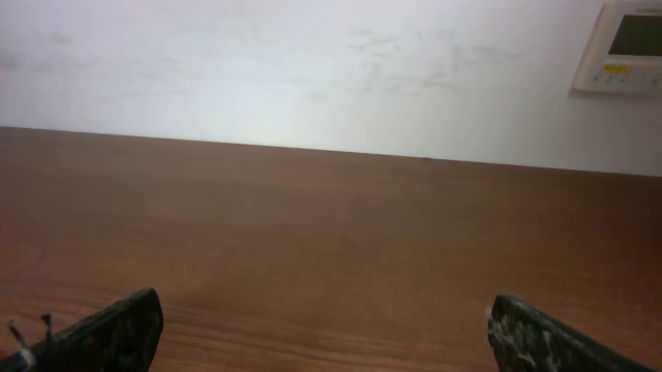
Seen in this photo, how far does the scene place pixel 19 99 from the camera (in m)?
0.650

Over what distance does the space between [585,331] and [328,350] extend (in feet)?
0.766

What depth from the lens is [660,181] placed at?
0.580 m

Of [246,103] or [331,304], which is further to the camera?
[246,103]

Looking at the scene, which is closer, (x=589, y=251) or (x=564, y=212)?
(x=589, y=251)

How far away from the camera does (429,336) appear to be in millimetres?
288

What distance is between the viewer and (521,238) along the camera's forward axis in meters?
0.418

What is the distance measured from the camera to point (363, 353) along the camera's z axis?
271 millimetres

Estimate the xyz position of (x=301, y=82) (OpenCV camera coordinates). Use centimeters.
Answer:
(-4.6, -18.0, 58.3)

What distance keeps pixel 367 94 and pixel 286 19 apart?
0.181m

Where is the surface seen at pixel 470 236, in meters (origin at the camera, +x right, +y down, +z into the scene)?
(0.177, 0.063, 0.418)

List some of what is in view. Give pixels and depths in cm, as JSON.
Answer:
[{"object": "wall control panel", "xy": [621, 47], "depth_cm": 50.3}]

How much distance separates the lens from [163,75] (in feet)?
1.973

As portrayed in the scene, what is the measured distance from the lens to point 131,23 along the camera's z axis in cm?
56.4

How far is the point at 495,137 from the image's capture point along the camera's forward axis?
0.597m

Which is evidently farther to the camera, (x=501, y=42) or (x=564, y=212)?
(x=501, y=42)

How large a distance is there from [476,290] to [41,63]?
80.2 centimetres

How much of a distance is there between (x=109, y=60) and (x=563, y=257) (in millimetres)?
765
